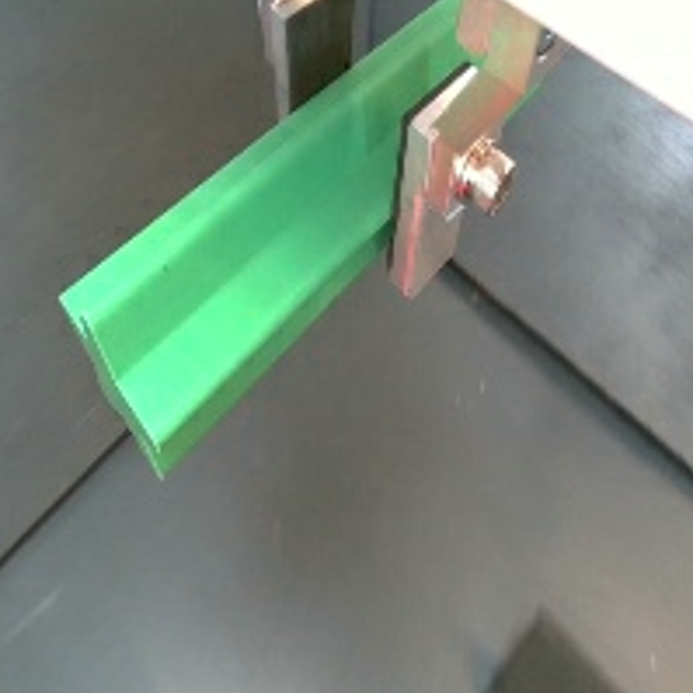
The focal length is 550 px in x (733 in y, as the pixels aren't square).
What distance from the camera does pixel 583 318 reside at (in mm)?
331

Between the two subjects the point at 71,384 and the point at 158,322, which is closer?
the point at 158,322

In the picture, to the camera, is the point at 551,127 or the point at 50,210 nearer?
the point at 50,210

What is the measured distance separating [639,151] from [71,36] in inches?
12.35

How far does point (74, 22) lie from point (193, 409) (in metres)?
0.233

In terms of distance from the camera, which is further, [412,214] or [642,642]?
[642,642]

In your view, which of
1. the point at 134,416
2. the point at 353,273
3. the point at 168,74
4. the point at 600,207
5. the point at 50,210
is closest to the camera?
the point at 134,416

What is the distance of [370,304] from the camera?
1.166ft

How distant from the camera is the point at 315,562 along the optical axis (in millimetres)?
287

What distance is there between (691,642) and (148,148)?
0.343 metres

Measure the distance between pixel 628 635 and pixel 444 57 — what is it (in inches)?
9.53

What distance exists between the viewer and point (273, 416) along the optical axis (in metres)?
0.319

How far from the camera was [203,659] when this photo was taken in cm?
26.4

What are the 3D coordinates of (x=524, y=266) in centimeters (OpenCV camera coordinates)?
(11.1, -3.8, 34.4)

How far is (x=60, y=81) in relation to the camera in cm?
26.5

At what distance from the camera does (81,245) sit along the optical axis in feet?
0.912

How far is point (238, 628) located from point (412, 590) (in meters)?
0.089

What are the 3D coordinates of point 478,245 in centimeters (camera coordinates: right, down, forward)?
(8.6, -4.9, 35.6)

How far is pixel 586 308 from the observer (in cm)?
33.0

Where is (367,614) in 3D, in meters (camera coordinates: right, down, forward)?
(0.010, 0.101, 0.278)

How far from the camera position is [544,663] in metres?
0.247

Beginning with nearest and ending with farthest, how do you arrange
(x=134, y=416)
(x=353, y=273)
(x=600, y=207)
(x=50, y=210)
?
1. (x=134, y=416)
2. (x=353, y=273)
3. (x=50, y=210)
4. (x=600, y=207)

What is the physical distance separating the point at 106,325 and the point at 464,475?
0.800 ft
